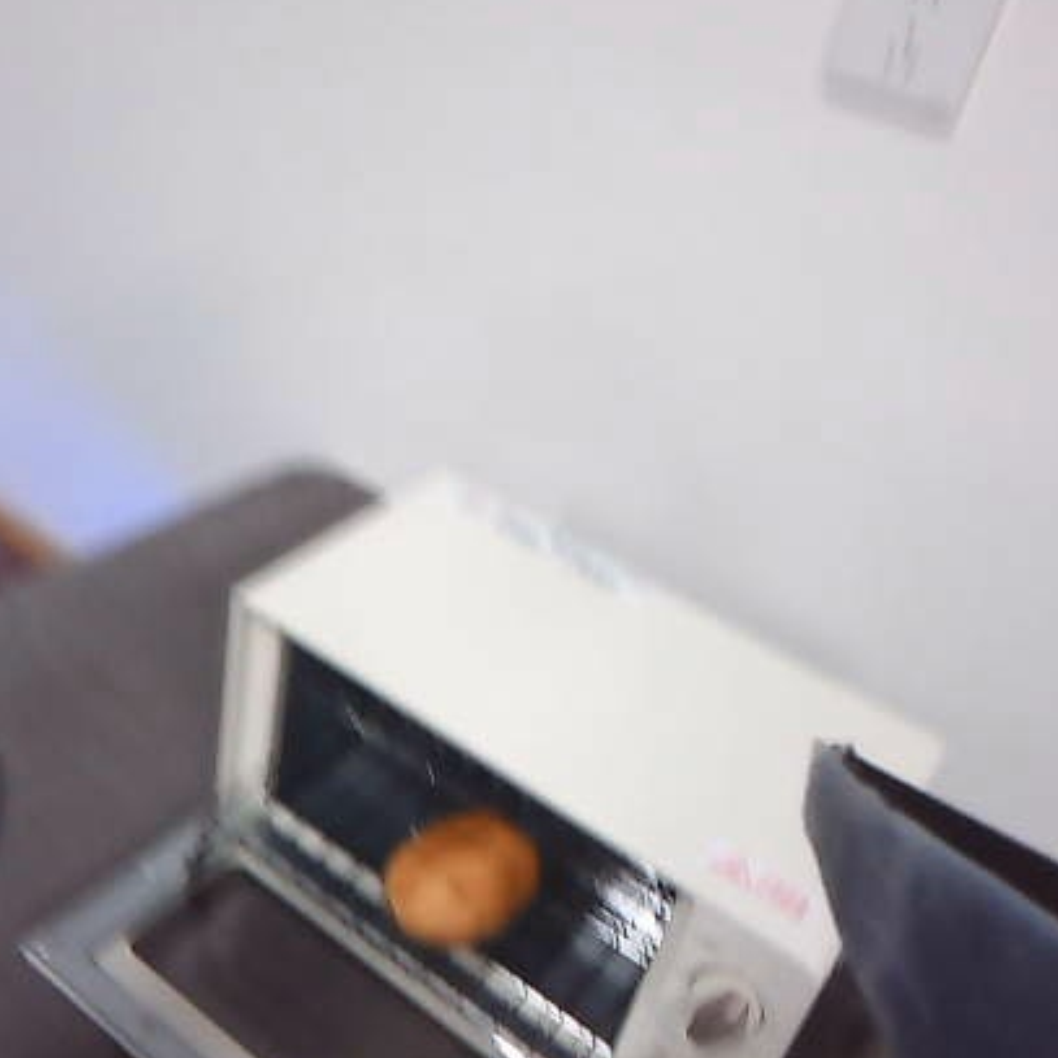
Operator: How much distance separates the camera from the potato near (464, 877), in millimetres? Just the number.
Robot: 606
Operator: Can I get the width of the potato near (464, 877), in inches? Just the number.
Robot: 3.3
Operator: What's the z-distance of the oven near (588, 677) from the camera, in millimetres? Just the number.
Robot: 652
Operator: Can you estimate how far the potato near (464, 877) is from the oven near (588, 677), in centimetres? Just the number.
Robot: 13.0
